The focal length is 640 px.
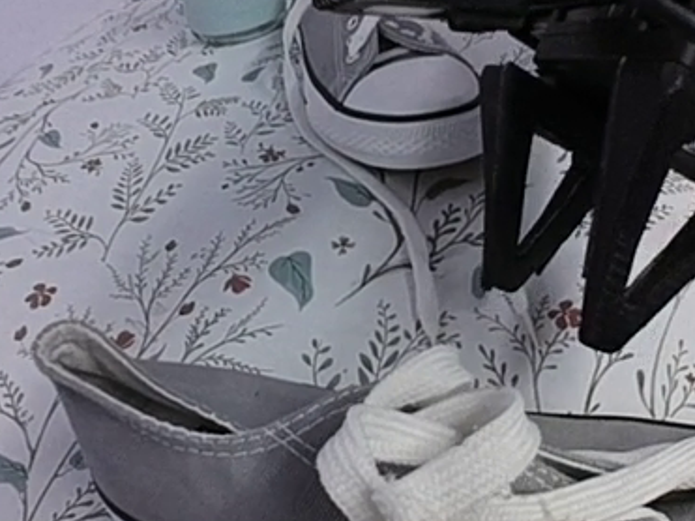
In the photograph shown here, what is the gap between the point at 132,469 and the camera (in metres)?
0.158

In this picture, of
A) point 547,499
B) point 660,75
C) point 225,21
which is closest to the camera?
point 547,499

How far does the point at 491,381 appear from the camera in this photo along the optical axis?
0.731 feet

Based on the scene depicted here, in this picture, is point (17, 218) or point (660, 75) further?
point (17, 218)

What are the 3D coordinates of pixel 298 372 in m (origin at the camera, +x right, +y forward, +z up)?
(-0.018, 0.236, -0.042)

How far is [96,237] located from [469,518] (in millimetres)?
259

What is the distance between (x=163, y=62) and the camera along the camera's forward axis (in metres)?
0.456

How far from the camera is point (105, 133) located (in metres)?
0.387

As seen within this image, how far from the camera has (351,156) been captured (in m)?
0.316

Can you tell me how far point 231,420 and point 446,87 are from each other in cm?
19.6

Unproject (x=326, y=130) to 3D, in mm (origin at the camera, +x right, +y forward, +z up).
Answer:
(-11, 325, 67)

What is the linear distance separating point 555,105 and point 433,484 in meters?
0.152

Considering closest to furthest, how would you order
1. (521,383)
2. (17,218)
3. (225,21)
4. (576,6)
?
(576,6)
(521,383)
(17,218)
(225,21)

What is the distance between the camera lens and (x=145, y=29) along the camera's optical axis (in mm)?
517

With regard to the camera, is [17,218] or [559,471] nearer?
[559,471]

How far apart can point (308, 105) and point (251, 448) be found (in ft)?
0.805

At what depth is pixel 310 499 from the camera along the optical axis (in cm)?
13.8

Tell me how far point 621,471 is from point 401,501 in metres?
0.057

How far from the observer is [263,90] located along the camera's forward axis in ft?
1.313

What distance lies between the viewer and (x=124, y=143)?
375 millimetres

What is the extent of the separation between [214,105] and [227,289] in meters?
0.167

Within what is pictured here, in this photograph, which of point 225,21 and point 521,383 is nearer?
point 521,383

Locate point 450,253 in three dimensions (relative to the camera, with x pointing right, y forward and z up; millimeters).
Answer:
(44, 273, 3)
